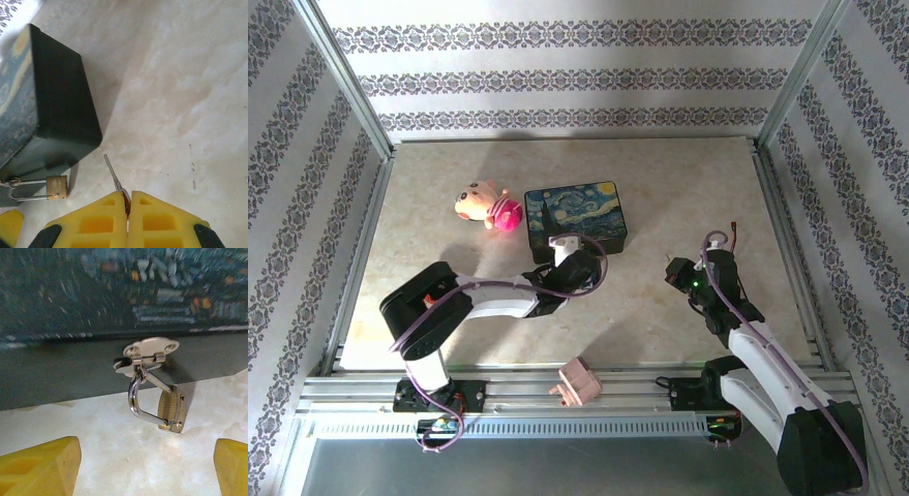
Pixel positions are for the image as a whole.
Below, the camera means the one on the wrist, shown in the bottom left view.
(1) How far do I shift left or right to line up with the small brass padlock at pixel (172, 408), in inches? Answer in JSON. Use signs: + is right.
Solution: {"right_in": 0.6}
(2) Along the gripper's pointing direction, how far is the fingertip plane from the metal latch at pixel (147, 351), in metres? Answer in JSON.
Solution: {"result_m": 0.006}
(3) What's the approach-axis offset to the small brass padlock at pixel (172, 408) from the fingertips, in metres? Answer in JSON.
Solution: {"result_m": 0.041}
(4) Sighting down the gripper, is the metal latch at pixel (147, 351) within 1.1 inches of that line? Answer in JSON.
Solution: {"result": false}
